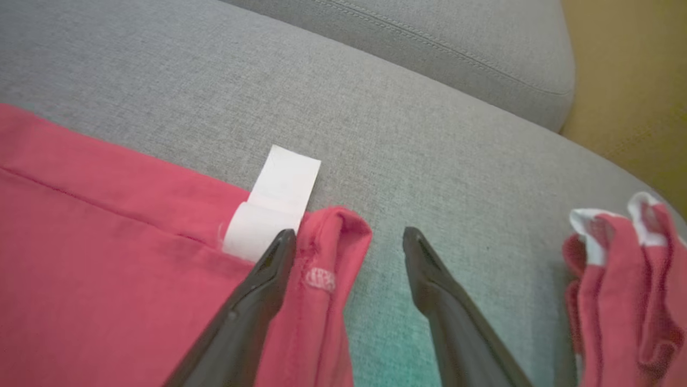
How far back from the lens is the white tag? 11.4 centimetres.
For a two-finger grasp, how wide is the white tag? 2.5 centimetres.
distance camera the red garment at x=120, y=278 9.3 centimetres.
